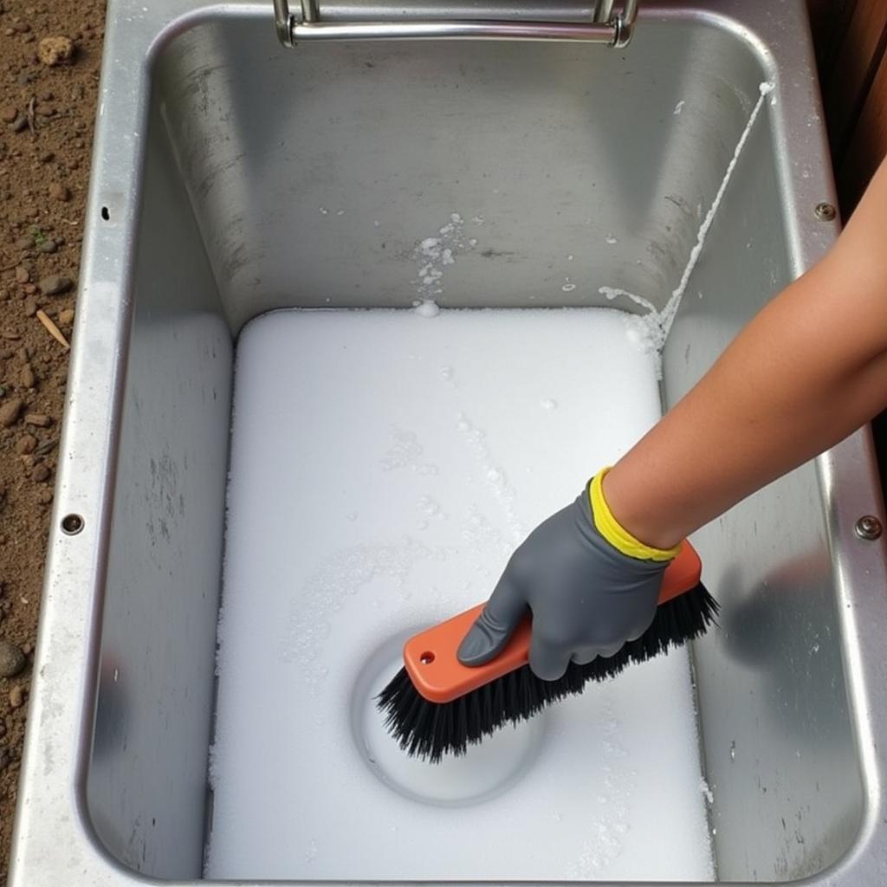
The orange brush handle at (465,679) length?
0.24 m
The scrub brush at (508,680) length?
0.28 m
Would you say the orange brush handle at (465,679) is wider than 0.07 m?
No
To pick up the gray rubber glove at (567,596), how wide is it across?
0.10 m
